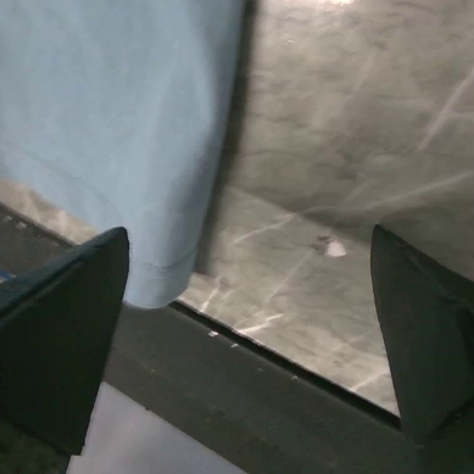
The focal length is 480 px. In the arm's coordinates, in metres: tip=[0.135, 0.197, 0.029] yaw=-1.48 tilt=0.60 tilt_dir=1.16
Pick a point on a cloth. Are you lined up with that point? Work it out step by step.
Cloth: at (56, 32)
Where the gripper would land if it went straight down: (279, 206)
Error right in the image ≈ -0.091 m
Error up in the image ≈ 0.046 m
Image right, in the arm's axes = (cos(yaw), sin(yaw)) = (cos(-1.48), sin(-1.48)) = (0.091, -0.996)
Image up, in the arm's axes = (-sin(yaw), cos(yaw)) = (0.996, 0.091)
Move = error right × image right + error up × image up = -0.091 × (0.091, -0.996) + 0.046 × (0.996, 0.091) = (0.038, 0.095) m
Goal = tip + move = (0.135, 0.197) + (0.038, 0.095) = (0.173, 0.292) m
Distance to move = √(0.038² + 0.095²) = 0.102 m
Lined up (within 0.02 m)? 0.102 ≥ 0.02, so no
